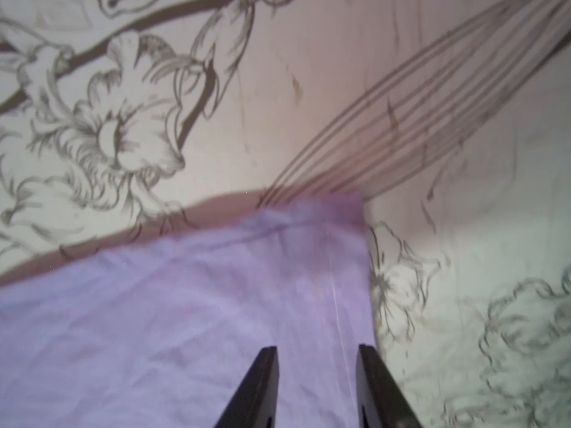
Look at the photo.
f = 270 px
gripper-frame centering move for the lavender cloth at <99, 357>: left: 109 mm; down: 34 mm
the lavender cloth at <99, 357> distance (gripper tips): 118 mm
